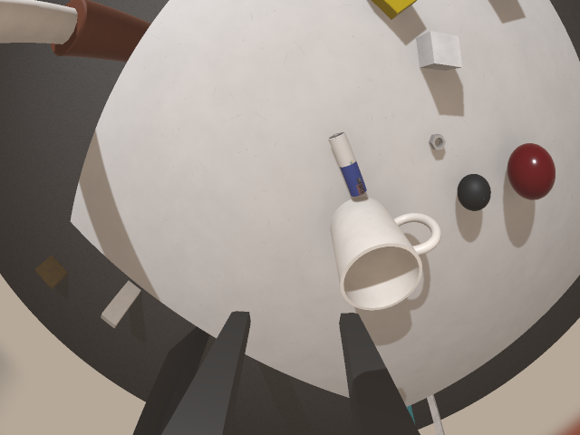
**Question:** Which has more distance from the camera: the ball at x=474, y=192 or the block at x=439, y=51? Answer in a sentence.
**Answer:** Of the block at x=439, y=51 and the ball at x=474, y=192, the more remote from the camera is the ball.

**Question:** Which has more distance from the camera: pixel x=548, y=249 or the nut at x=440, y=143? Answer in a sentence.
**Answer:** Of the nut at x=440, y=143 and pixel x=548, y=249, the more remote from the camera is pixel x=548, y=249.

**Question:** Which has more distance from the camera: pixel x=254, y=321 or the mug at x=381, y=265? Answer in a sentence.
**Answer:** Of the mug at x=381, y=265 and pixel x=254, y=321, the more remote from the camera is pixel x=254, y=321.

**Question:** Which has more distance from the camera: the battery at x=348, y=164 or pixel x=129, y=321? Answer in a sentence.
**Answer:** Of pixel x=129, y=321 and the battery at x=348, y=164, the more remote from the camera is pixel x=129, y=321.

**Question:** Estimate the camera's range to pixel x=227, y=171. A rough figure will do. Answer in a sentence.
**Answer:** Seen from the camera, pixel x=227, y=171 lies at a depth of 26 cm.

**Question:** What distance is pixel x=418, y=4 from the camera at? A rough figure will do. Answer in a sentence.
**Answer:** The depth of pixel x=418, y=4 is 16 cm.

